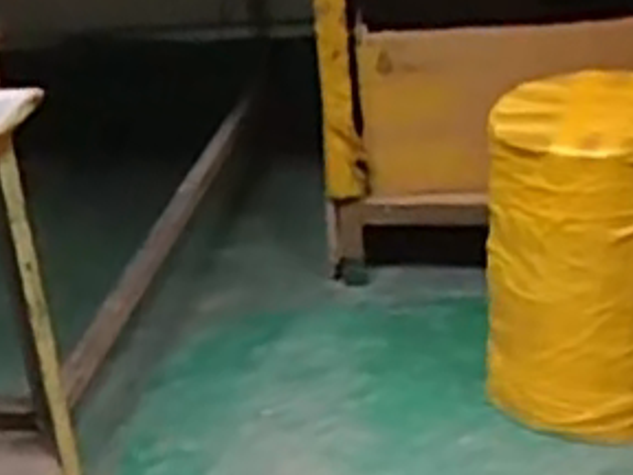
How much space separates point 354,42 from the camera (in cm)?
154.4

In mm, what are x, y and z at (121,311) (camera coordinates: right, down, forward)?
(-210, 79, 1325)

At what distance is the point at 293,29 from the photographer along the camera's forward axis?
1.910m

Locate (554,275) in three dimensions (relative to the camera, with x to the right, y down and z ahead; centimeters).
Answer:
(23.9, 4.0, 128.4)

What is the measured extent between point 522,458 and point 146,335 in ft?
1.788

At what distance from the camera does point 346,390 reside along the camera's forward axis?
1465 mm

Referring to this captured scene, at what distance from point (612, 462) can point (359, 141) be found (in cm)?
50.9

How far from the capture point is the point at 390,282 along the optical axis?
66.37 inches

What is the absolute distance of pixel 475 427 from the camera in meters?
1.373

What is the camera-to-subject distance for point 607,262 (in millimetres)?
1269

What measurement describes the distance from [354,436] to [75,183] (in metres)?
0.733

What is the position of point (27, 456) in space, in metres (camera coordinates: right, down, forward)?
(-0.266, 0.202, 1.118)

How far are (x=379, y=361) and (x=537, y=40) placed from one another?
1.497 feet

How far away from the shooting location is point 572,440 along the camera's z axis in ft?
4.455

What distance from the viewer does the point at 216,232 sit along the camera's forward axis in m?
1.847

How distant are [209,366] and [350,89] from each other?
1.246 ft

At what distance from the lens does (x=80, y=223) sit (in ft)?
6.325

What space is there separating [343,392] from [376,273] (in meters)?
0.276
